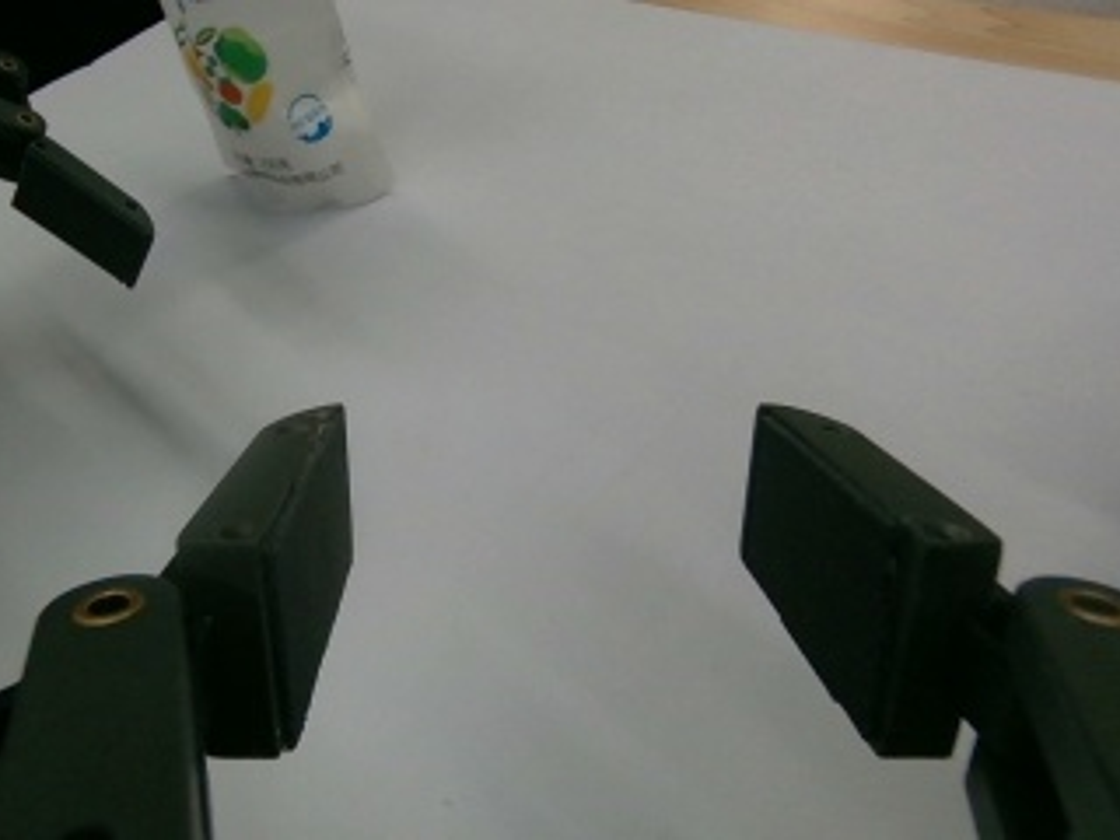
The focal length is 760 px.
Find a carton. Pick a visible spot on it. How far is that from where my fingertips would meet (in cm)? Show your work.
Where the fingertips would meet: pixel (548, 463), depth ≈ 11.2 cm
Carton: pixel (281, 96), depth ≈ 29.0 cm
Ahead = object depth - fingertip depth = 29.0 - 11.2 = 17.8 cm
Right of the fingertips ≈ -8.8 cm
Down from the fingertips ≈ -13.0 cm
Straight-line distance = √(ahead² + right² + down²) = √(17.8² + (-8.8)² + (-13.0)²) = 23.7 cm
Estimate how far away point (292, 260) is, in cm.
31.2
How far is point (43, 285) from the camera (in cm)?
33.2
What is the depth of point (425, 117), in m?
0.368
